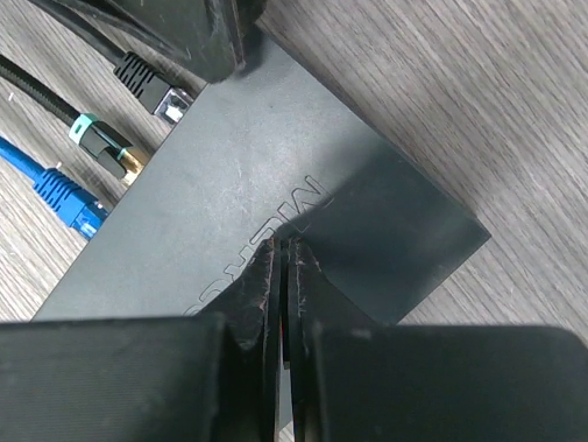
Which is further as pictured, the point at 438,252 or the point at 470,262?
the point at 470,262

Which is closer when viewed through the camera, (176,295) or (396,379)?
(396,379)

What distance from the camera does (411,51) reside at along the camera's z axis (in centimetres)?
15.4

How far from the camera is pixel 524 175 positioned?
6.17 inches

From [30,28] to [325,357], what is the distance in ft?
0.661

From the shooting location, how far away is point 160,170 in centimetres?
15.6

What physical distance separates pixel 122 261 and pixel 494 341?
0.506 feet

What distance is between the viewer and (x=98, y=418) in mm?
31

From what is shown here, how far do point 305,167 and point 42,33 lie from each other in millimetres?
125

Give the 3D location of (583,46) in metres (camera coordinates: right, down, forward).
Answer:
(0.094, -0.057, 0.144)

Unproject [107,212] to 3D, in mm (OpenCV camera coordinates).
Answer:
(-74, -3, 182)

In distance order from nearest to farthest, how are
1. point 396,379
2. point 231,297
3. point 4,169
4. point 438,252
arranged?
point 396,379 < point 231,297 < point 438,252 < point 4,169

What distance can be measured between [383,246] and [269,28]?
8.8cm

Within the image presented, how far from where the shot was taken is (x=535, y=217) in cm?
15.9

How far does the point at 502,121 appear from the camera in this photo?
0.154 m

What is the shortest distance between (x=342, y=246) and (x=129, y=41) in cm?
11.4

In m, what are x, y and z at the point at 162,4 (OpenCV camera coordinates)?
(-0.033, -0.054, 0.111)

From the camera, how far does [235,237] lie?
156mm

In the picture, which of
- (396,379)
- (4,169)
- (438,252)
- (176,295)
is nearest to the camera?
(396,379)

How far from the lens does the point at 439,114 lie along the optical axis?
15.8 cm

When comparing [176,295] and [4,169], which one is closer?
[176,295]

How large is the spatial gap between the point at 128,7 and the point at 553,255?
157 mm

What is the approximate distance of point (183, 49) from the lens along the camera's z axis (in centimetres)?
12.2
